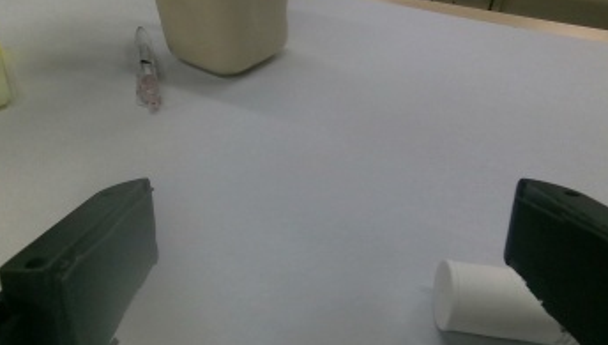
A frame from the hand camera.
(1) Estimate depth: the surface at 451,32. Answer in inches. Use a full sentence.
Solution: The distance between the lens and the surface at 451,32 is 14.0 in.
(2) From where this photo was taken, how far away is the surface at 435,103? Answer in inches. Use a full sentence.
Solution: The surface at 435,103 lies at roughly 10.4 in from the camera.
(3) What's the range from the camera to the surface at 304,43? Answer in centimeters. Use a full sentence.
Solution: The camera sees the surface at 304,43 at a depth of 33.8 cm.
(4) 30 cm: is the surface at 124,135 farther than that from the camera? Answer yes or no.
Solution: No
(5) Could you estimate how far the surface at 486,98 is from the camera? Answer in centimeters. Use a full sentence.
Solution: Looking through the camera, the surface at 486,98 is about 26.9 cm away.
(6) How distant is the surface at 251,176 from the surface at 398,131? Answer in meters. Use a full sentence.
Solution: In the real scene, the surface at 398,131 and the surface at 251,176 are separated by 0.096 m, point to point.
